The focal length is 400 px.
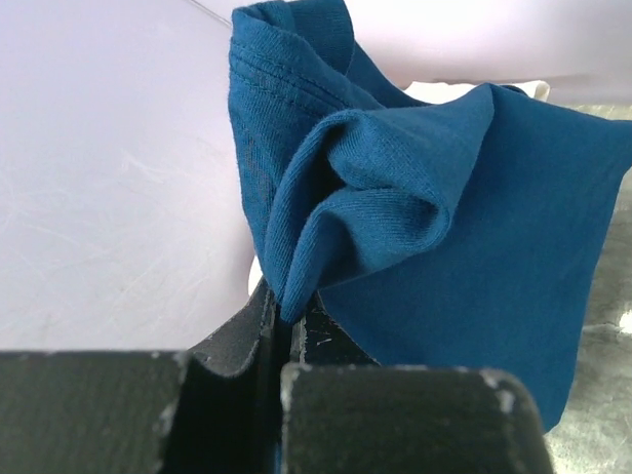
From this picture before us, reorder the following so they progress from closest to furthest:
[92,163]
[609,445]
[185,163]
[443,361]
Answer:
[443,361] → [609,445] → [92,163] → [185,163]

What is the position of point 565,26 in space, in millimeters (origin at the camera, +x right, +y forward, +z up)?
(146, 235, 123)

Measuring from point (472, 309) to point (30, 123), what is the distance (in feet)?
1.099

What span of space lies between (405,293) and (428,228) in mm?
57

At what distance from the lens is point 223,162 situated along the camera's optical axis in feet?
1.373

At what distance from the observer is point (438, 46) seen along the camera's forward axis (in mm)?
301

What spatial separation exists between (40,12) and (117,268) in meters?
0.211

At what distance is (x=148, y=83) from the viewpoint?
13.82 inches

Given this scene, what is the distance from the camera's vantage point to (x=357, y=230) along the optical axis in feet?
0.342

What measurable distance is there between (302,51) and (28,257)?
1.061ft

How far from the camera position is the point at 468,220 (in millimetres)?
167

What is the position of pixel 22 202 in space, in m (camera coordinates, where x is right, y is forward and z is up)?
(-0.231, 0.309, 0.027)

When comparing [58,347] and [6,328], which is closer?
[6,328]

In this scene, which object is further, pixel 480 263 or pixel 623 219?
pixel 623 219

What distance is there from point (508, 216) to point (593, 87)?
187mm

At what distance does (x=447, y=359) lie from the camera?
0.567 feet

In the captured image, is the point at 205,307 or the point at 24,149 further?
the point at 205,307

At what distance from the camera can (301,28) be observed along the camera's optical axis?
122 mm

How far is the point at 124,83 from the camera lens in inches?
13.32

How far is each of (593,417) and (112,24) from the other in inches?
18.31

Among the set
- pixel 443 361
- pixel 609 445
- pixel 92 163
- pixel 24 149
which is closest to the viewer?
pixel 443 361

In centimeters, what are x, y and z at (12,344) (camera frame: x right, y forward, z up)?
(-25.3, 32.7, -9.0)

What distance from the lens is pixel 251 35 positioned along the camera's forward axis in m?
0.102
